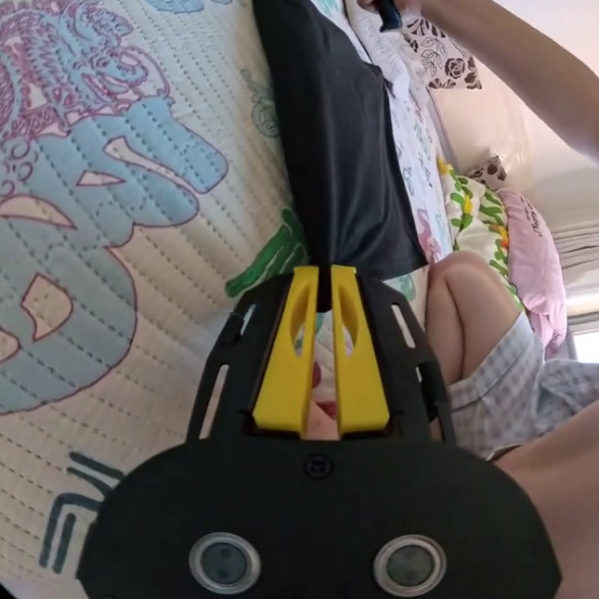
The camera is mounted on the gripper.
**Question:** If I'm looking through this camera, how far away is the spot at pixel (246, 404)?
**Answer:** About 0.070 meters from the camera.

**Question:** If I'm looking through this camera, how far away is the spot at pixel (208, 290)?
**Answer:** About 0.124 meters from the camera.

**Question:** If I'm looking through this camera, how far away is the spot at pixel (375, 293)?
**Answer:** About 0.100 meters from the camera.

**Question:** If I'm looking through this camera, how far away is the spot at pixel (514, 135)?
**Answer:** About 1.124 meters from the camera.

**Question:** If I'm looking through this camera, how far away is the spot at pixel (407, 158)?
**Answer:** About 0.471 meters from the camera.

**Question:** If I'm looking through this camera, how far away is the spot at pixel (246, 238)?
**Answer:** About 0.142 meters from the camera.

